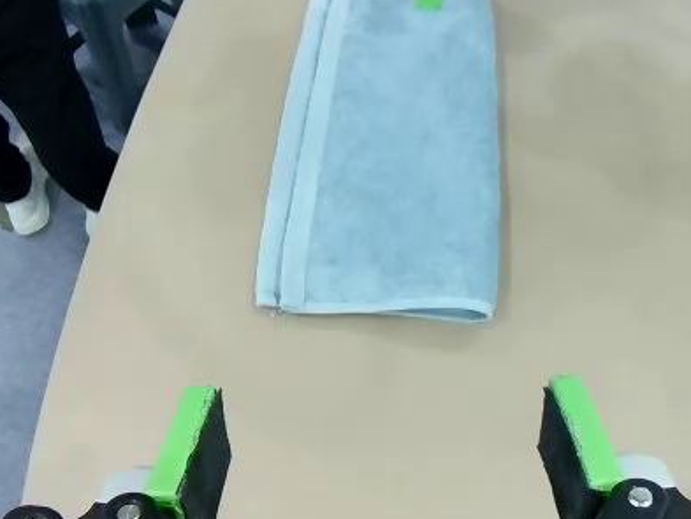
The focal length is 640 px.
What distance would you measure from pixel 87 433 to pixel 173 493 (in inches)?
14.31

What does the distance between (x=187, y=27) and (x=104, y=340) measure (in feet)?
1.041

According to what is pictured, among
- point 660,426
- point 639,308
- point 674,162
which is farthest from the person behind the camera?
point 674,162

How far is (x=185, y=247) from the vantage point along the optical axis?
1.588 ft

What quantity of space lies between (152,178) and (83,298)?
11.5 cm

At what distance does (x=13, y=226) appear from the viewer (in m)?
1.481

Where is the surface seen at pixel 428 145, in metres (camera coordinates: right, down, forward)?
(0.068, -0.094, 0.516)

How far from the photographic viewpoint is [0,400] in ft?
4.282

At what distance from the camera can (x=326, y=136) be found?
519 mm

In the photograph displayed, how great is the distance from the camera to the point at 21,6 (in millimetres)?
800

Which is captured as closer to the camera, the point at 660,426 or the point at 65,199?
the point at 660,426

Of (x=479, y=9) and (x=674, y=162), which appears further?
(x=479, y=9)

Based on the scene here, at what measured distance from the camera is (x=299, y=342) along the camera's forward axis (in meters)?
0.451

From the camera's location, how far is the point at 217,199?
502 mm

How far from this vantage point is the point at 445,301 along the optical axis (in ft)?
1.458

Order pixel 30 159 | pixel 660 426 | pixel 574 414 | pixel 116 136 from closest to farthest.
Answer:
pixel 574 414 < pixel 660 426 < pixel 30 159 < pixel 116 136

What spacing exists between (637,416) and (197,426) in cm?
39.3

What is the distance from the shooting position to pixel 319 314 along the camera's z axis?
0.460 meters

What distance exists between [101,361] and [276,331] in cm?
13.4

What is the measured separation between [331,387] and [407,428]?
5.9cm

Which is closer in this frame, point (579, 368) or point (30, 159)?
point (579, 368)

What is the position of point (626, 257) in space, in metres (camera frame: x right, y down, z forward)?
(0.225, 0.000, 0.477)

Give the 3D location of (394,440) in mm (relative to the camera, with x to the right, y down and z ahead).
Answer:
(32, 123, 420)
